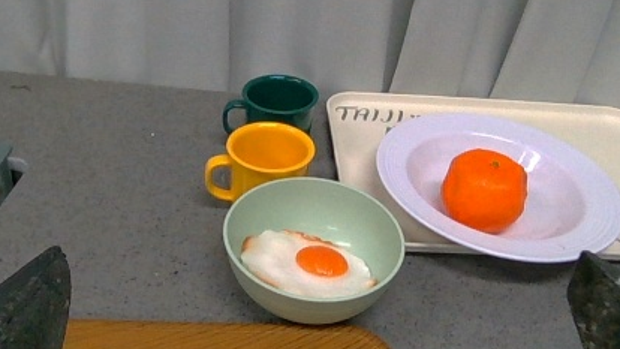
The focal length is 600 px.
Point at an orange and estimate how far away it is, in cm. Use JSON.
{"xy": [485, 184], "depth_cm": 51.0}
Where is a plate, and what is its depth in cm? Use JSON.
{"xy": [571, 214], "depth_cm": 55.6}
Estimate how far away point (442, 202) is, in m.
0.570
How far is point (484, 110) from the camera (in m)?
0.724
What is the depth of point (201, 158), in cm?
62.6
